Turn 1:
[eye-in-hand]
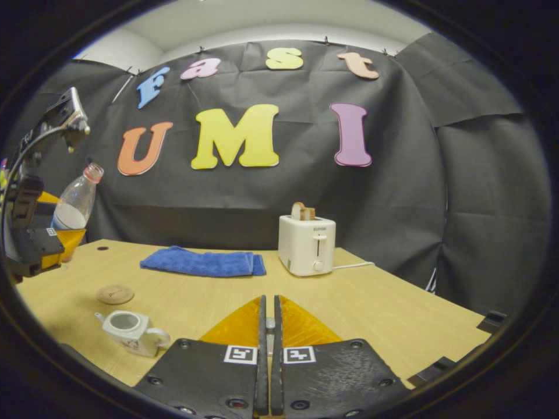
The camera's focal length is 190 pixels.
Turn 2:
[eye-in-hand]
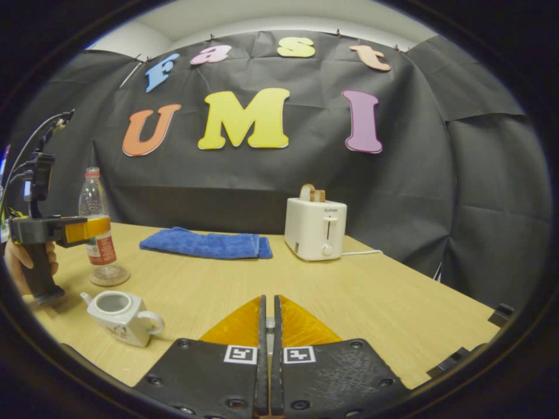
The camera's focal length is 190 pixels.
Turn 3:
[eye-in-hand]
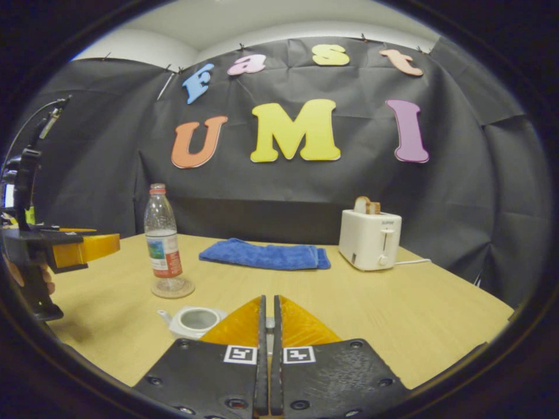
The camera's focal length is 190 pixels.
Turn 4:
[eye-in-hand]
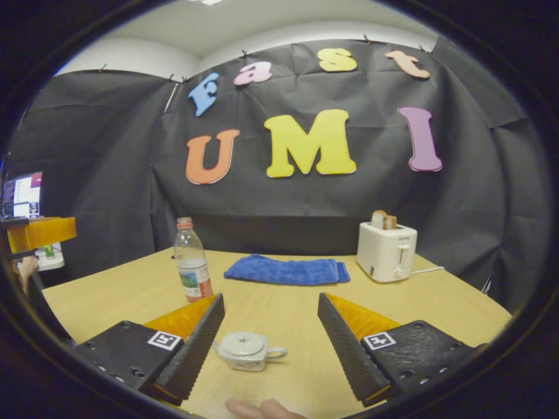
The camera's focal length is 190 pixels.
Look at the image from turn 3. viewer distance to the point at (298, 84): 28.8 inches.
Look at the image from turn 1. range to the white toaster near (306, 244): 18.9 inches.
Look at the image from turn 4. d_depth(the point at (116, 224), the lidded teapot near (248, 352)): 22.9 inches.
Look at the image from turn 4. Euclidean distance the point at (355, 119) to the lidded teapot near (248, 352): 34.5 inches.
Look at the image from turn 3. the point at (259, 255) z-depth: 21.8 inches.
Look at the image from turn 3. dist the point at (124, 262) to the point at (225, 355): 23.0 inches.
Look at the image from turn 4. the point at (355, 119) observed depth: 26.5 inches.
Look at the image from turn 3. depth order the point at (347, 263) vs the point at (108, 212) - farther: The point at (108, 212).
